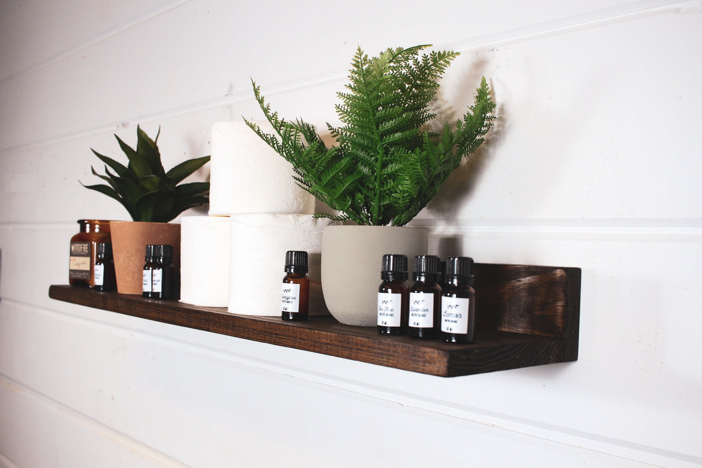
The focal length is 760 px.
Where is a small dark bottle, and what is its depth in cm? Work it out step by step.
Position in the image: (458, 301)
Edge pixels: (456, 342), (460, 257)
Size in the image = sqrt((460 - 456)^2 + (342 - 257)^2) = 85 px
Physical size: about 7.1 cm
Depth = focal length * physical size / size in the image = 760 * 7.1 / 85 = 63.5 cm
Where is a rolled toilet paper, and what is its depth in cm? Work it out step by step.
Position in the image: (270, 260)
Edge pixels: (239, 313), (301, 215)
Size in the image = sqrt((301 - 239)^2 + (313 - 215)^2) = 116 px
Physical size: about 11.9 cm
Depth = focal length * physical size / size in the image = 760 * 11.9 / 116 = 78.0 cm
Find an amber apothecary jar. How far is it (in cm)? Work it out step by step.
Position in the image: (86, 251)
Edge pixels: (75, 285), (96, 219)
Size in the image = sqrt((96 - 75)^2 + (285 - 219)^2) = 69 px
Physical size: about 9.6 cm
Depth = focal length * physical size / size in the image = 760 * 9.6 / 69 = 105.7 cm
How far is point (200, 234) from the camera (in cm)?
85.6
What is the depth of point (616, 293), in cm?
67.9
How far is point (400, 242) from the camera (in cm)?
69.1
